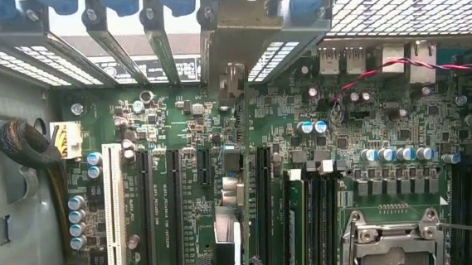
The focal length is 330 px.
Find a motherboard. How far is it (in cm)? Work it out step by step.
Location: (333, 181)
Edge pixels: (70, 219), (452, 193)
Size in pixels = √((452 − 70)² + (219 − 193)²) = 383 px
Real size ≈ 27.2 cm
Depth = focal length × real size / size in pixels = 330 × 27.2 / 383 = 23.4 cm
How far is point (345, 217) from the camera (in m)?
0.23
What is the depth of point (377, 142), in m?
0.23
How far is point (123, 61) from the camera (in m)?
0.16
